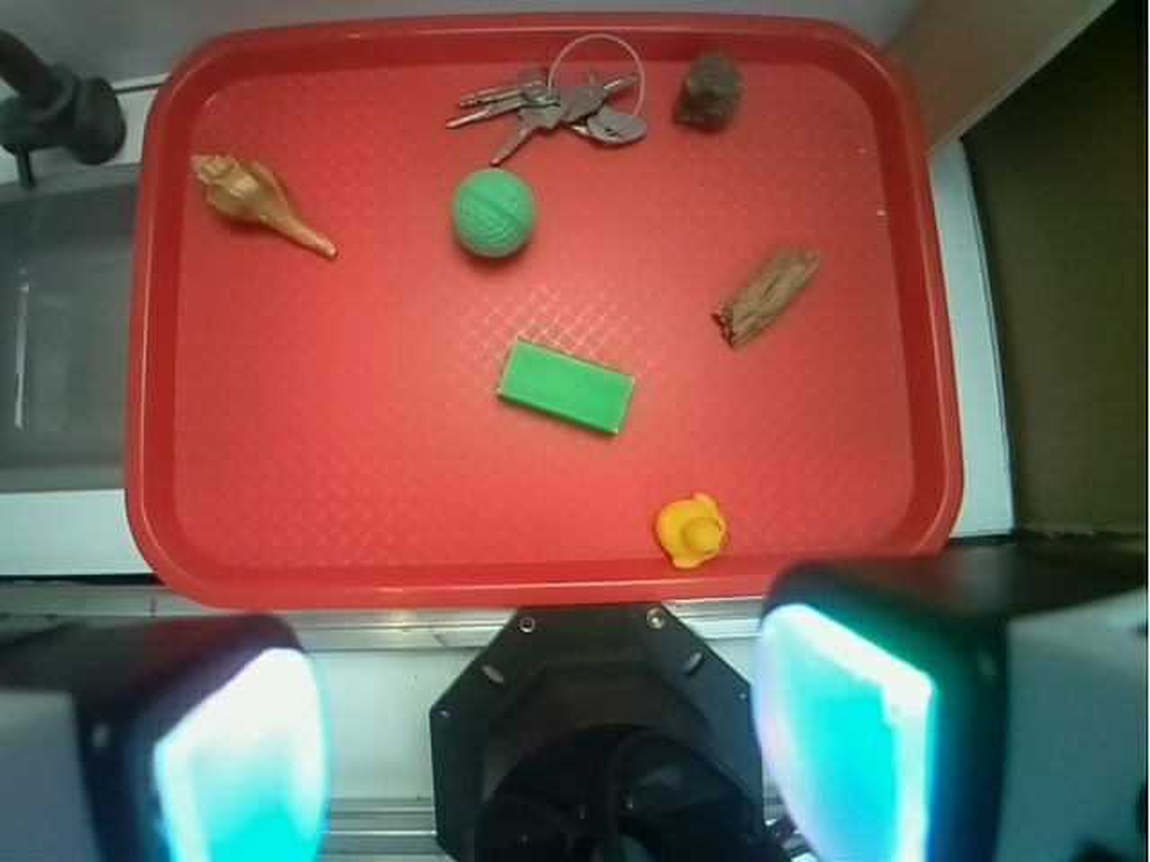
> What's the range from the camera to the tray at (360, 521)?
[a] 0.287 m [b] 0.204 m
a
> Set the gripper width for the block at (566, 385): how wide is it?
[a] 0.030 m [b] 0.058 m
a
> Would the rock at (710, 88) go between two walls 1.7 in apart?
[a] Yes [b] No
a
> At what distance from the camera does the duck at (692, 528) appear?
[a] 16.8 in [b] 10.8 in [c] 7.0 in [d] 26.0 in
b
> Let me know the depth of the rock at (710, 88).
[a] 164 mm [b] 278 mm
b
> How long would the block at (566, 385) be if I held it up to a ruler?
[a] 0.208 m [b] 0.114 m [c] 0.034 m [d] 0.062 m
d
